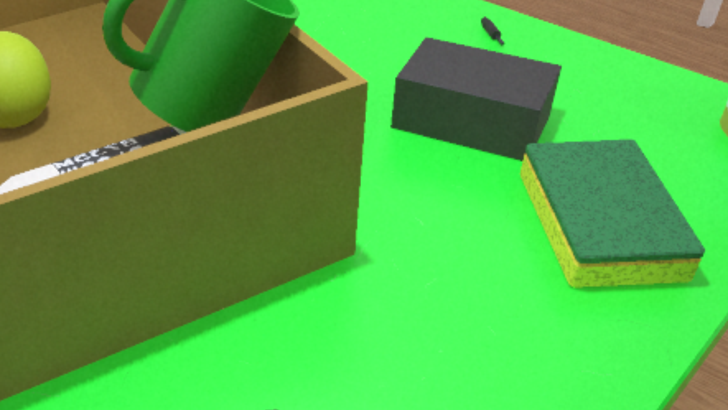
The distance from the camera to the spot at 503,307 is 19 in.
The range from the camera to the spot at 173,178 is 16 in.
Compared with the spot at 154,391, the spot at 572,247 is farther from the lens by 3 in.
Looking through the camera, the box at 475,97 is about 23 in away.
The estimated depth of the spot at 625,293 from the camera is 20 in.
